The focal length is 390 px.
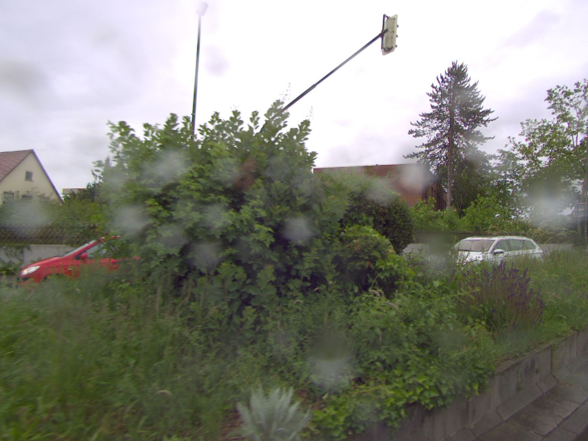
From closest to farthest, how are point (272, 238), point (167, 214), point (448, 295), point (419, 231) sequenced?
point (167, 214) < point (272, 238) < point (448, 295) < point (419, 231)

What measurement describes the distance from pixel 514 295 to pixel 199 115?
3.28 m

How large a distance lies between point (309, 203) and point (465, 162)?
39.7 m

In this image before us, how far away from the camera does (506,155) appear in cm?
4046

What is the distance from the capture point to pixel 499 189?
41097 millimetres

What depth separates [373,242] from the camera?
3624 mm

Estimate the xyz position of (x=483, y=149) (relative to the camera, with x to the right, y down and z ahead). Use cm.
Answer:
(1961, -703, 4053)

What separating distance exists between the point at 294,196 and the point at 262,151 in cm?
72

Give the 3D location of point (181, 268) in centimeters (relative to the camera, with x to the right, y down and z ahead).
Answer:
(-95, 39, 323)

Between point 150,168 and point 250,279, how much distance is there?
1244mm

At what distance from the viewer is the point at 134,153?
3602 millimetres

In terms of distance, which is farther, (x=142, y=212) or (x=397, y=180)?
(x=397, y=180)

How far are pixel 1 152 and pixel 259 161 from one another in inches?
2016

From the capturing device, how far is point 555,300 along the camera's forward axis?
4.68 meters

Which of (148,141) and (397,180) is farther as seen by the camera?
(397,180)

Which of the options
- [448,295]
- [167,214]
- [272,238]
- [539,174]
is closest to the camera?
[167,214]

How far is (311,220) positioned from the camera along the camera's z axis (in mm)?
3383

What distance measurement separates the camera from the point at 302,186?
135 inches

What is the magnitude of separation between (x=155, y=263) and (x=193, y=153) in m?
1.05

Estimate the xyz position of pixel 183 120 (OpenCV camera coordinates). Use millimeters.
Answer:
(-1152, -1001, 4036)

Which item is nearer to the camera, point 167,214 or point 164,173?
point 167,214

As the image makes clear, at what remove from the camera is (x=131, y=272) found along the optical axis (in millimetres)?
3632

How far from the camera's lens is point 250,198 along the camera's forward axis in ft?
11.4
